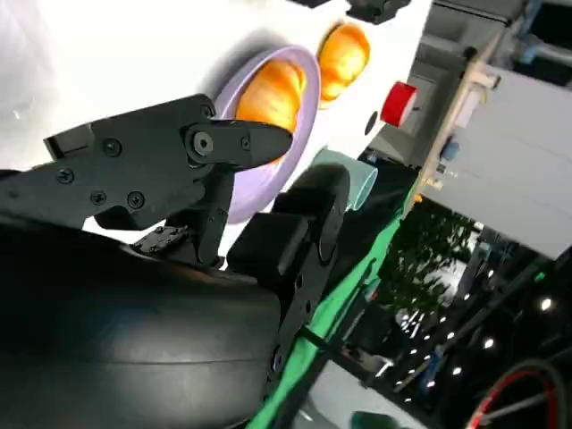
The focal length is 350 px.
<question>How far is the spot at [349, 113] from where the picture was taken? Answer in millimetres. Return JSON.</question>
<answer>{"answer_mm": 628}</answer>
<question>Is the spot at [106, 14] nearer to the point the photo was taken from than the spot at [523, 51]? Return JSON.</question>
<answer>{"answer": true}</answer>
<question>Say whether the spot at [197, 86] is located less than 200 millimeters from the camera that shot this. Return JSON.</question>
<answer>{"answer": false}</answer>
